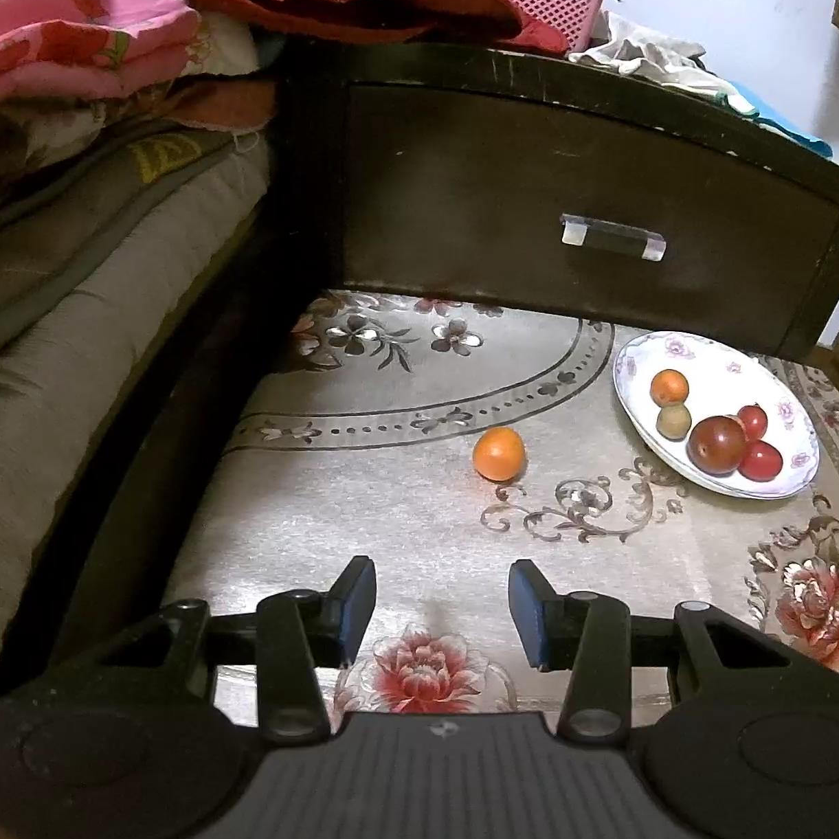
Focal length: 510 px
Which side of the small olive-brown round fruit seen at <673, 422>, left or right, should a spoon go if it must sit between the small olive-brown round fruit seen at <673, 422> and the orange seen at <497, 453> in the picture?

left

If someone accidentally deleted half the image and the small olive-brown round fruit seen at <673, 422> survived, which half went, left or right?

left

Would lifting the small dark red tomato seen at <761, 462> straight up in the picture leave it on the right side of the image?

yes

Would 'it's to the right of the orange seen at <497, 453>' be a correct hint for locating the small dark red tomato seen at <761, 462> in this photo?

yes

With the camera held level facing north, which way from centre lies the white plate seen at <726, 378>, west or east?

east

